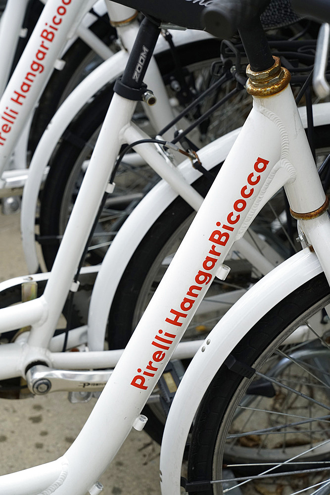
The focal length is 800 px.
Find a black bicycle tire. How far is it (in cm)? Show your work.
Location: (82, 136)
Opposite edges: (40, 235), (207, 39)
Size in the image = sqrt((207 - 40)^2 + (235 - 39)^2) = 257 px
True size: about 45.0 cm
Depth = focal length * true size / size in the image = 800 * 45.0 / 257 = 140.1 cm
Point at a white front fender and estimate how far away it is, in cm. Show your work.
Location: (52, 141)
Opposite edges: (28, 272), (119, 52)
Size in the image = sqrt((119 - 28)^2 + (272 - 52)^2) = 238 px
True size: about 40.3 cm
Depth = focal length * true size / size in the image = 800 * 40.3 / 238 = 135.5 cm
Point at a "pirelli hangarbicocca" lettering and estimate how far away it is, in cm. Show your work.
Location: (200, 279)
Opposite edges: (138, 388), (265, 160)
Size in the image = sqrt((265 - 138)^2 + (388 - 160)^2) = 261 px
True size: about 31.1 cm
Depth = focal length * true size / size in the image = 800 * 31.1 / 261 = 95.3 cm
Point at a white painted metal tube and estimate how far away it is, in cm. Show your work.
Location: (82, 220)
Opposite edges: (38, 345), (123, 99)
Size in the image = sqrt((123 - 38)^2 + (345 - 99)^2) = 260 px
True size: about 36.1 cm
Depth = focal length * true size / size in the image = 800 * 36.1 / 260 = 111.1 cm
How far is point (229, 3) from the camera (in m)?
0.795
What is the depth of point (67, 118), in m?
1.348
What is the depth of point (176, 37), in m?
1.337
